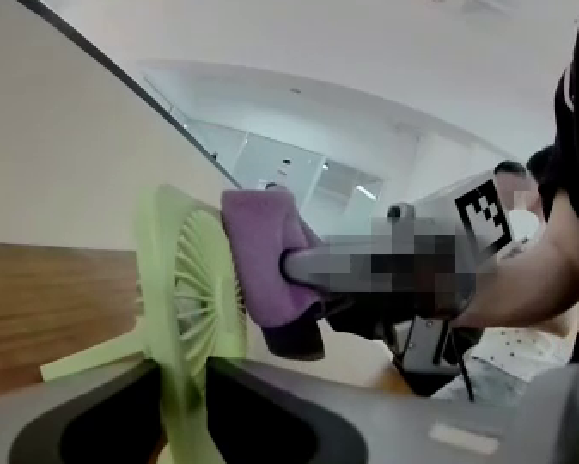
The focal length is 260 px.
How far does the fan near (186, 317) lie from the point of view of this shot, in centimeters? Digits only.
10.9
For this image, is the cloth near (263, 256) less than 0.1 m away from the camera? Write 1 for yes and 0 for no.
0
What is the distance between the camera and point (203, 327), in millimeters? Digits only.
120
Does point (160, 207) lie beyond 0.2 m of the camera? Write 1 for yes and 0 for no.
0
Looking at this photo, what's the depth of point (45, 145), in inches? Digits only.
7.7
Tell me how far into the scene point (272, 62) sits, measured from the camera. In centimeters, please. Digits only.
223.4
